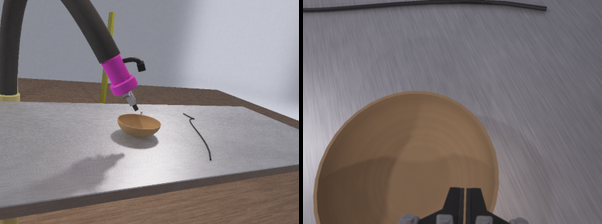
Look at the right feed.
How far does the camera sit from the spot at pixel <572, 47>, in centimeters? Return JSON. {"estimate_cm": 26.3}
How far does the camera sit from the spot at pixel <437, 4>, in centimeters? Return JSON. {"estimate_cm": 31.5}
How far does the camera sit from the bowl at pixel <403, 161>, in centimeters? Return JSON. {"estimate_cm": 23.0}
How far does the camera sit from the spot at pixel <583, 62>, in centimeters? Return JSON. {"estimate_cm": 25.3}
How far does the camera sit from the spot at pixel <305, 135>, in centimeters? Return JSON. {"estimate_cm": 25.9}
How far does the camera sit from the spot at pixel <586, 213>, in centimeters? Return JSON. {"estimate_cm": 19.4}
